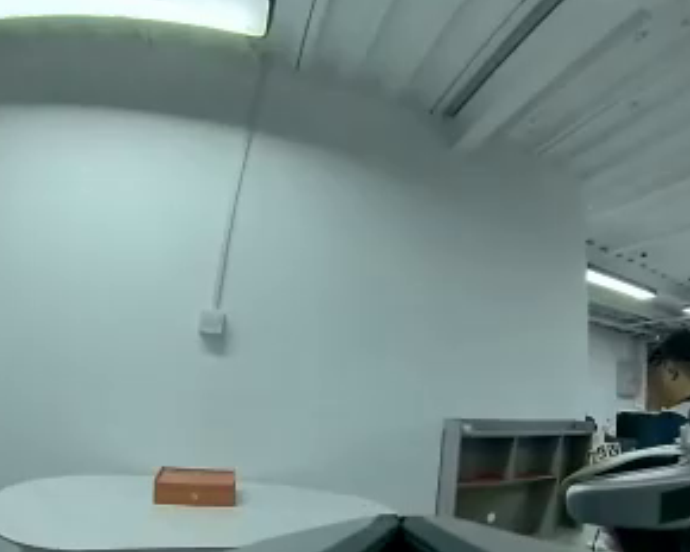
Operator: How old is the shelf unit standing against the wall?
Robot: Can't tell from the photo.
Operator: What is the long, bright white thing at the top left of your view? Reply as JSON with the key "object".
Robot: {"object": "ceiling light"}
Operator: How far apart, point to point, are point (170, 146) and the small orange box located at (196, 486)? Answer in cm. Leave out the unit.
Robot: 134
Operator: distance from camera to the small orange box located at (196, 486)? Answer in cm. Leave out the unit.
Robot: 95
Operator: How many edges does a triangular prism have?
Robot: A triangular prism has nine edges.
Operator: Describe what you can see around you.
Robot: I'm in a room with a plain pale wall and a white ribbed ceiling, with a bright light overhead. In front of me is a white surface with rounded ends, and a grey shelf unit stands to the right. Beyond the end of the wall, a dark-haired person is partly in view at the right edge.
